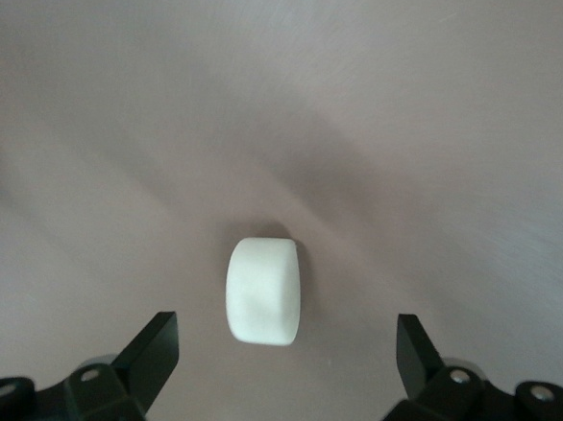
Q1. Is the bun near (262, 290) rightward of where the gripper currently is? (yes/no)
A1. No

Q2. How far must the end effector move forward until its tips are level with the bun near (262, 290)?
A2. 1.2 in

